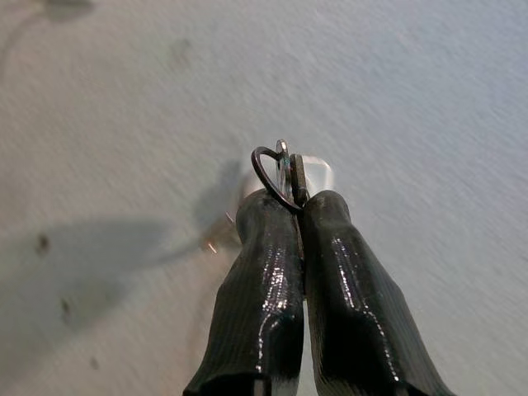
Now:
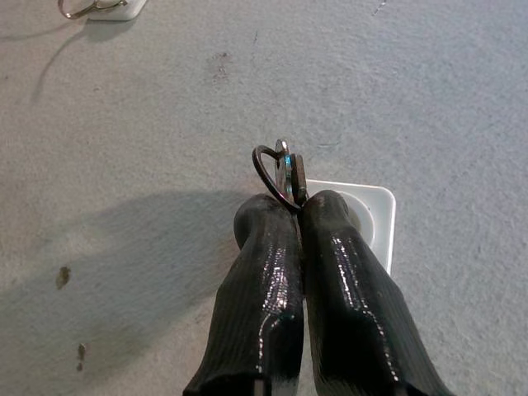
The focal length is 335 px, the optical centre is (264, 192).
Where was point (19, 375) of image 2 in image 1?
[9, 331]
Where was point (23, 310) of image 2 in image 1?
[6, 276]
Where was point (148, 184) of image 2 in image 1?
[119, 161]
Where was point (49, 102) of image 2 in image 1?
[12, 83]
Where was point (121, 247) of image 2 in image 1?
[97, 217]
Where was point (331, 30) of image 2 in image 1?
[282, 22]
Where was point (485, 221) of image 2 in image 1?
[399, 186]
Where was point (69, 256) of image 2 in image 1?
[47, 227]
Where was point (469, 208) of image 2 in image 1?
[388, 176]
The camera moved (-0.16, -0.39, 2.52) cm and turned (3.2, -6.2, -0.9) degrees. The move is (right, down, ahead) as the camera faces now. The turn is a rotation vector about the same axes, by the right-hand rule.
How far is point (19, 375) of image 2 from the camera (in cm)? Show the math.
Same point in image 1: (9, 331)
Lens distortion: small
Corrected for the turn = (9, 331) rotated by (-3.2, 6.2, 0.9) degrees = (55, 339)
Parallax in x = 55 - 19 = 36 px
Pixels from centre = 55 - 264 = -209 px
Depth = (focal length * move right - pixels from centre * move ahead) / parallax = (335 * (-0.16) - (-209) * 2.52) / 36 = (-53.6 - (-526.68)) / 36 = 473.08 / 36 = 13.1 cm
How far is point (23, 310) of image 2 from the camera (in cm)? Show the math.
Same point in image 1: (6, 276)
Lens distortion: small
Corrected for the turn = (6, 276) rotated by (-3.2, 6.2, 0.9) degrees = (55, 286)
Parallax in x = 55 - 23 = 32 px
Pixels from centre = 55 - 264 = -209 px
Depth = (focal length * move right - pixels from centre * move ahead) / parallax = (335 * (-0.16) - (-209) * 2.52) / 32 = (-53.6 - (-526.68)) / 32 = 473.08 / 32 = 14.8 cm
